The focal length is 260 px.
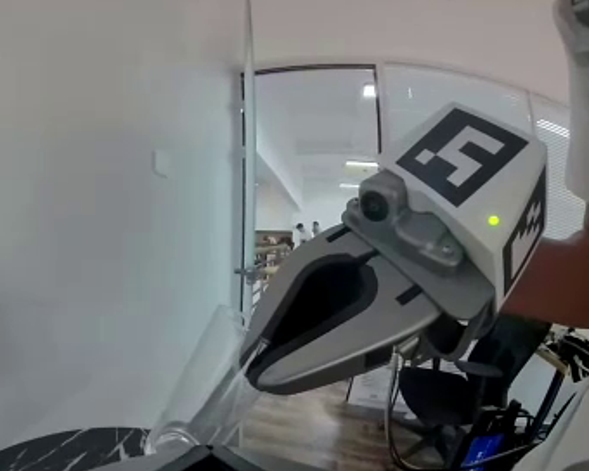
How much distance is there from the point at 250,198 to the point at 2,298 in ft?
4.668

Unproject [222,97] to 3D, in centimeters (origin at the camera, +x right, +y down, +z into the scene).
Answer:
(-36.5, -81.6, 149.4)

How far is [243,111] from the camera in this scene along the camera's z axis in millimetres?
1807

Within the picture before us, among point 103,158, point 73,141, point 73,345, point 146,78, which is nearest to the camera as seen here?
point 73,345

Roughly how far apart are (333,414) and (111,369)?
62.93 inches

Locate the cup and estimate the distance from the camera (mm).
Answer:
(208, 376), 124 mm

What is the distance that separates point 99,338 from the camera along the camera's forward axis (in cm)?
56.4

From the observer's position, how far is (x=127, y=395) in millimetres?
631

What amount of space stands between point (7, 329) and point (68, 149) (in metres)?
0.485

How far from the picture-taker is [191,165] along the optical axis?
1139mm

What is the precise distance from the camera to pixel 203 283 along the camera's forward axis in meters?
1.199

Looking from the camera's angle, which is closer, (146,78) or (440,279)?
(440,279)

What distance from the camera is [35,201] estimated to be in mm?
429

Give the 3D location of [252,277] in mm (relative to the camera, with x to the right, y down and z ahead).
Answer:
(-162, 163, 1021)

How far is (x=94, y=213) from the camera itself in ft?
1.989

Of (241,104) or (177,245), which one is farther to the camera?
(241,104)

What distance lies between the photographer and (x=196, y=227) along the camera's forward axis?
1.162m

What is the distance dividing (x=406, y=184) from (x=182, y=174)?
108.4 centimetres
